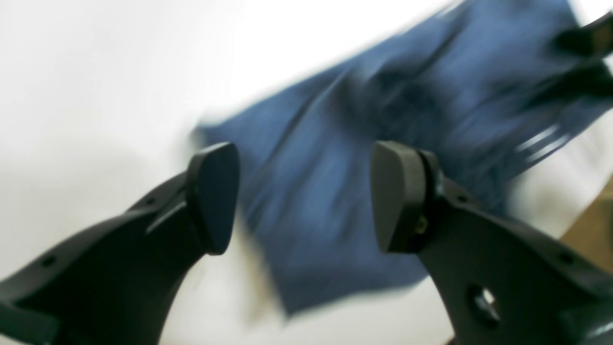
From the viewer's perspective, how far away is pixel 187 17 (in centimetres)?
22.3

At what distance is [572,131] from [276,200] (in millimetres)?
304

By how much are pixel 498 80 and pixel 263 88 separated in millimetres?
226

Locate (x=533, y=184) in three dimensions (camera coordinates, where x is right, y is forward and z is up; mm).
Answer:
(228, 265, -9)

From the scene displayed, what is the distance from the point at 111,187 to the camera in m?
0.20

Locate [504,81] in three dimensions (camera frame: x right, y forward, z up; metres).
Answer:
(0.187, 0.251, 0.091)

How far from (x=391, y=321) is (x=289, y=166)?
164mm

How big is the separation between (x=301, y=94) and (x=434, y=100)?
0.405ft

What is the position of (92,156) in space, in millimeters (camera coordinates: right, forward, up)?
(-174, 204, 15)

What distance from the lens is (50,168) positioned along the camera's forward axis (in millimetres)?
199

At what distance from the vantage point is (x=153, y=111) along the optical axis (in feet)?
0.70

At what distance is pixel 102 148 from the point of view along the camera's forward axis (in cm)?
20.5

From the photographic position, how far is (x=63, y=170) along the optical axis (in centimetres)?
20.0

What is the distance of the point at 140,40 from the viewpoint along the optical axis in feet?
0.71

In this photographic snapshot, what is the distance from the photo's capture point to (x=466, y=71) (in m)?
0.25

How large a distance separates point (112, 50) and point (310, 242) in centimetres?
23.0

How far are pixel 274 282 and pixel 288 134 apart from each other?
125mm

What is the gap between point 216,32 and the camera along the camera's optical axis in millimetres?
225
